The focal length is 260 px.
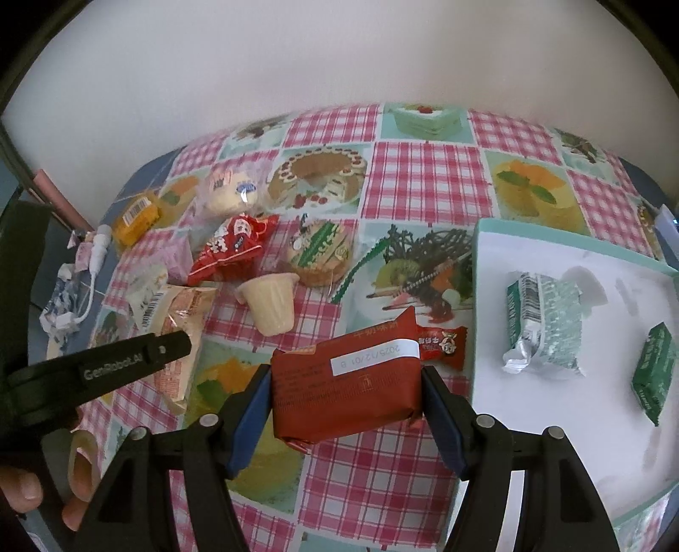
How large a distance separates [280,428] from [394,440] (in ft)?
0.269

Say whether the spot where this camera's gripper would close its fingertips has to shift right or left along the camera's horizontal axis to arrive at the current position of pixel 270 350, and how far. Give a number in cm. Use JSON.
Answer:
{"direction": "left", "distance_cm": 5.5}

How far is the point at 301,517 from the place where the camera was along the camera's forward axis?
126 millimetres

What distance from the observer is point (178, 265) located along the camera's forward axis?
213 millimetres

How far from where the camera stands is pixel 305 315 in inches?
7.51

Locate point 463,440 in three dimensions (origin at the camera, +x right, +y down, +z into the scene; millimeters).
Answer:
(36, 43, 64)

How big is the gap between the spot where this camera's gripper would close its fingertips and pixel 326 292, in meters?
0.079

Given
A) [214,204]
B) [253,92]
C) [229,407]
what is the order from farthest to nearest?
[253,92] → [214,204] → [229,407]

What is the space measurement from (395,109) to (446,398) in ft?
1.120

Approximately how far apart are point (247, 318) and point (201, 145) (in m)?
0.370

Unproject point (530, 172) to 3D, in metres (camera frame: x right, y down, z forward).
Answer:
(0.203, -0.138, 0.206)

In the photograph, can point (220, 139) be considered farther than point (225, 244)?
Yes

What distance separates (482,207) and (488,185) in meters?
0.035

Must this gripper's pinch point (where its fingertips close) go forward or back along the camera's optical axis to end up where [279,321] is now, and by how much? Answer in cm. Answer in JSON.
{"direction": "forward", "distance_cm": 4.2}

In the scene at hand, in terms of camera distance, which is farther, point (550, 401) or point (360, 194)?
point (360, 194)

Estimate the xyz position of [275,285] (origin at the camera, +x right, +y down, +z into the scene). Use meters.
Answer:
(-0.044, -0.009, 0.167)

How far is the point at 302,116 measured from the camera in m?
0.304

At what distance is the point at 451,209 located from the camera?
20.5 centimetres

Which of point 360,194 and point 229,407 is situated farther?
point 360,194

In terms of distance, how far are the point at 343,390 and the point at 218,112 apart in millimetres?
533

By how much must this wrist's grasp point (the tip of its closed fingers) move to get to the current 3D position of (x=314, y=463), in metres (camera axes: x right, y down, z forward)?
(-0.020, 0.069, 0.014)

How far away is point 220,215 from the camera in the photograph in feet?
0.749

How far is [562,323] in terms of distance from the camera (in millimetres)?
119

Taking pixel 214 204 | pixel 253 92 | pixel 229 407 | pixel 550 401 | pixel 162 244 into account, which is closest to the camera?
pixel 229 407

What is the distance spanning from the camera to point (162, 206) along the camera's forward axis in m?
0.322

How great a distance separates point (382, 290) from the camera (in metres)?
0.187

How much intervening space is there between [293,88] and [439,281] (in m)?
0.385
